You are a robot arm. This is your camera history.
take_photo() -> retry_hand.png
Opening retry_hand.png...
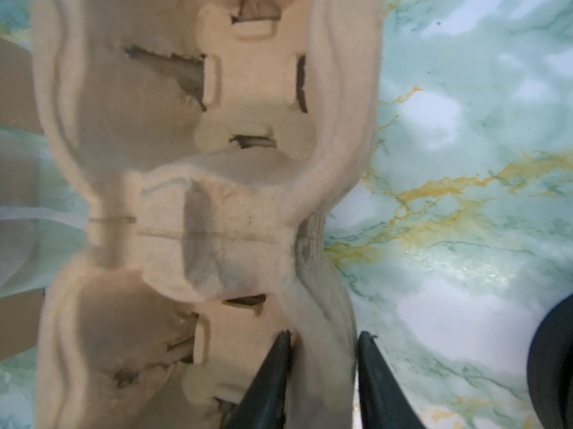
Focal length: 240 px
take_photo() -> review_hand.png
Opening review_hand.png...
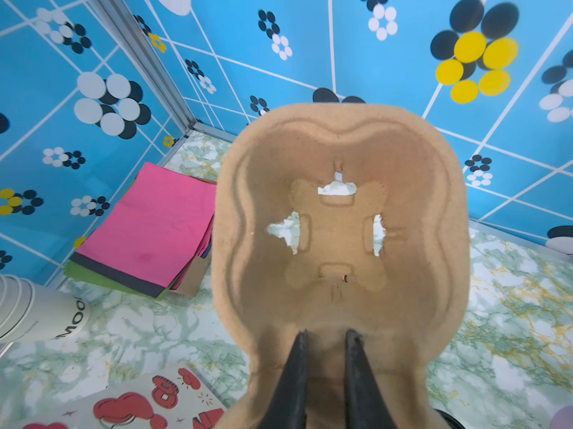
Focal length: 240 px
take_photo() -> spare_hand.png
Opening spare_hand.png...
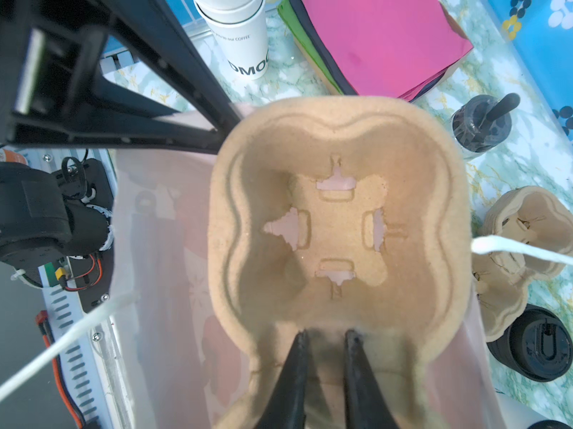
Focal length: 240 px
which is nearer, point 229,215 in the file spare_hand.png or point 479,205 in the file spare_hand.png point 229,215 in the file spare_hand.png
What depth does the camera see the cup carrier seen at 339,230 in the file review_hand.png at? 13.7 centimeters
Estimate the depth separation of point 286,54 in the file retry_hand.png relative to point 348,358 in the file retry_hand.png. 2.6 centimeters
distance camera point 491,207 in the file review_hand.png 41.1 centimeters
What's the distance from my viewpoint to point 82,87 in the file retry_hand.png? 8.3 centimeters
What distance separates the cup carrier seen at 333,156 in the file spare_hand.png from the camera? 11.1 centimeters
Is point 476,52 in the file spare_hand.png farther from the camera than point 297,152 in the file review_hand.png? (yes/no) yes
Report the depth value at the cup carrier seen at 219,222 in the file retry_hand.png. 7.6 centimeters
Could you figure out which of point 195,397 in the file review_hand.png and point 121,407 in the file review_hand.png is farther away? point 195,397 in the file review_hand.png
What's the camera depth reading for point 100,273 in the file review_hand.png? 47.3 centimeters
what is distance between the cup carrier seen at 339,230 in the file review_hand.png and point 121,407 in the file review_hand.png 32.5 centimeters
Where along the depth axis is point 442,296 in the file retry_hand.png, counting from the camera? 11.6 centimeters
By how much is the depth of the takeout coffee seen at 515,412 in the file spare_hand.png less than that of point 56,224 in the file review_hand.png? 33.8 centimeters
